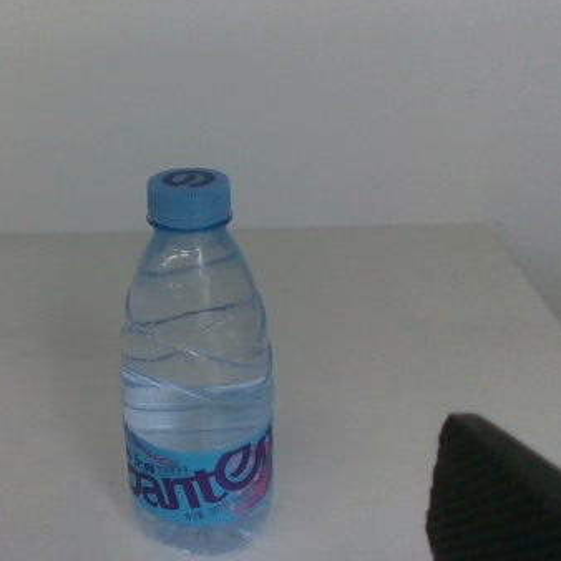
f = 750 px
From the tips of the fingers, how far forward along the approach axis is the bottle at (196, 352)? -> That'd be 0.146 meters.
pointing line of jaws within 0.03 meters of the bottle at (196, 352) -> No.
